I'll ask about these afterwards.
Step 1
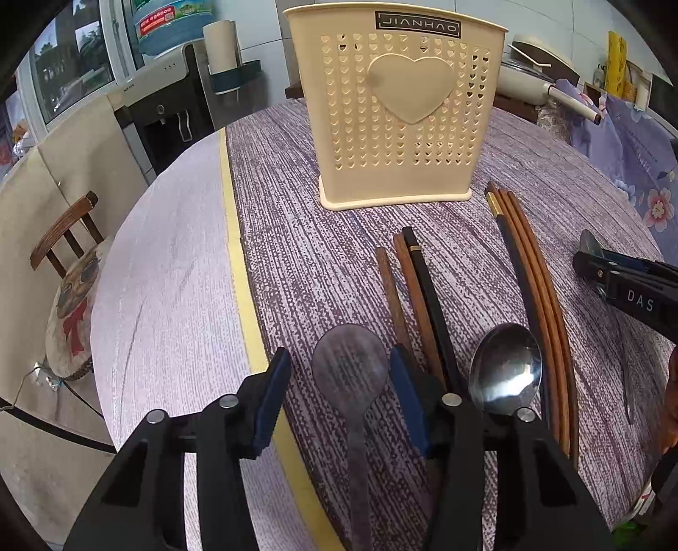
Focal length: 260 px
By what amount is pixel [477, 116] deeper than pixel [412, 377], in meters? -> 0.049 m.
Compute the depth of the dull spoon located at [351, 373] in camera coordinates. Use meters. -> Roughly 0.116 m.
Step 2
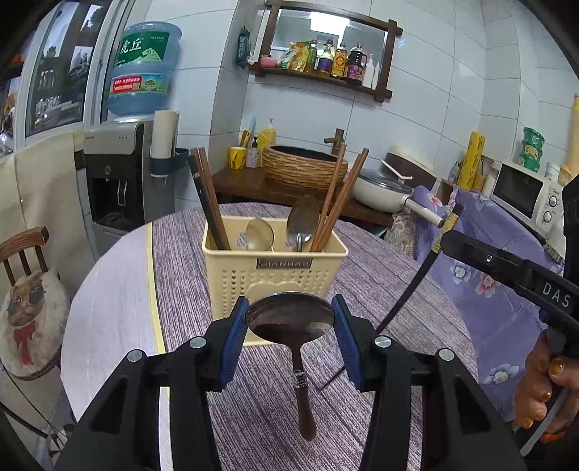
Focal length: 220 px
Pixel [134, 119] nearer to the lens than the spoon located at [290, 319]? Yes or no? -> no
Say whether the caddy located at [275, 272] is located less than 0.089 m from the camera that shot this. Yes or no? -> no
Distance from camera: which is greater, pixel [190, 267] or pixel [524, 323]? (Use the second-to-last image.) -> It's pixel [190, 267].
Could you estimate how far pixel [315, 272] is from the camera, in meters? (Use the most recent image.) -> Estimated at 0.220 m.
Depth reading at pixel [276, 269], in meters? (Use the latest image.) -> Its depth is about 0.206 m.
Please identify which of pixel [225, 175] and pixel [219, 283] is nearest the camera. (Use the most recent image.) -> Pretty sure it's pixel [219, 283].
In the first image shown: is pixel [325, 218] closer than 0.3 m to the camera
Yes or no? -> yes
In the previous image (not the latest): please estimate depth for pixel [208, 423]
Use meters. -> Close to 0.062 m.
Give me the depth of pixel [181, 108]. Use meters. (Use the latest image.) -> Its depth is about 0.714 m.
